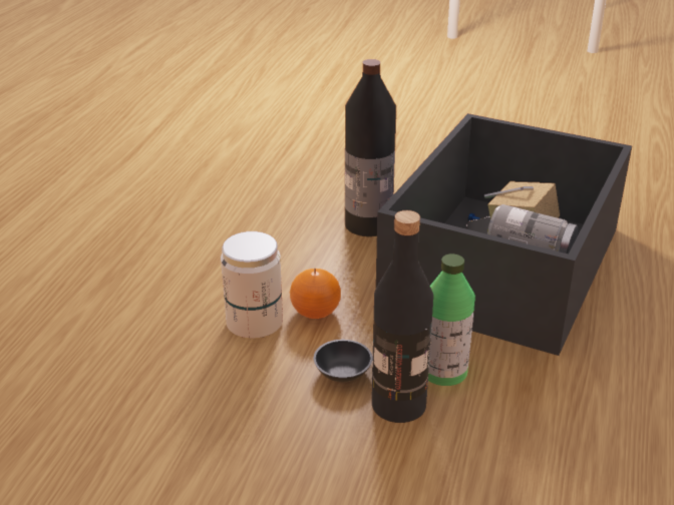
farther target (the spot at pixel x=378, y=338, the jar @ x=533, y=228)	The jar @ x=533, y=228
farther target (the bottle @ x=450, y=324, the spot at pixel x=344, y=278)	The spot at pixel x=344, y=278
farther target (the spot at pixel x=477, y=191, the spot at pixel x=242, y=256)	The spot at pixel x=477, y=191
